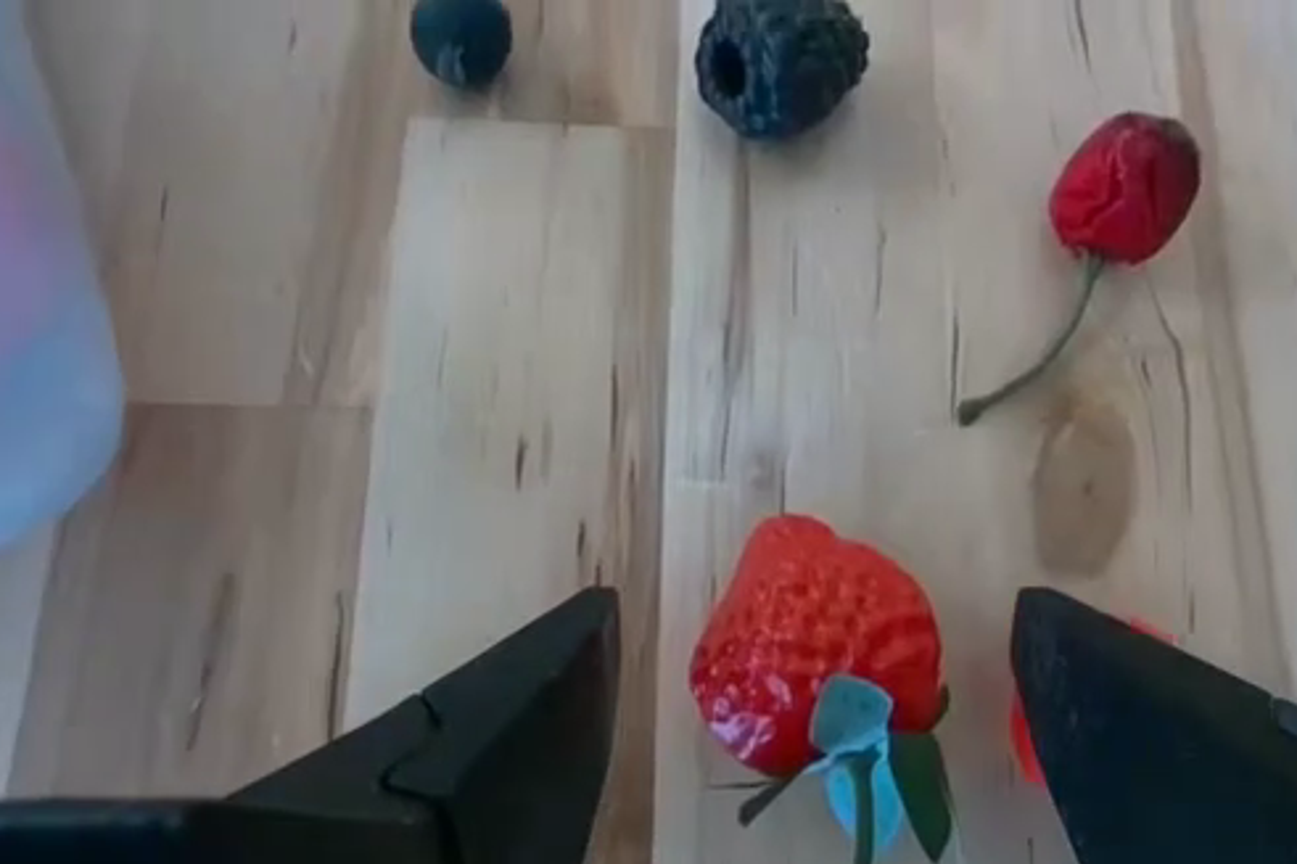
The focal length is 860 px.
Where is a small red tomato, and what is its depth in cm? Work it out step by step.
Location: (1123, 196)
Edge pixels: (1071, 158), (1185, 215)
Apparent size = √((1185 − 1071)² + (215 − 158)²) = 127 px
Real size ≈ 1.9 cm
Depth = focal length × real size / apparent size = 860 × 1.9 / 127 = 12.9 cm
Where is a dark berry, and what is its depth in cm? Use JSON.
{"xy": [783, 48], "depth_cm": 12.5}
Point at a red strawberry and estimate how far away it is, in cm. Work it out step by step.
Location: (822, 611)
Edge pixels: (772, 775), (880, 554)
Apparent size = √((880 − 772)² + (775 − 554)²) = 246 px
Real size ≈ 3.0 cm
Depth = focal length × real size / apparent size = 860 × 3.0 / 246 = 10.5 cm
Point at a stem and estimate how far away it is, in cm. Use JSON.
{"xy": [970, 408], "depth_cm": 13.6}
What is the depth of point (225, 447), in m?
0.127
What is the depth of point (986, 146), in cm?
14.6
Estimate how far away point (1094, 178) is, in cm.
12.9
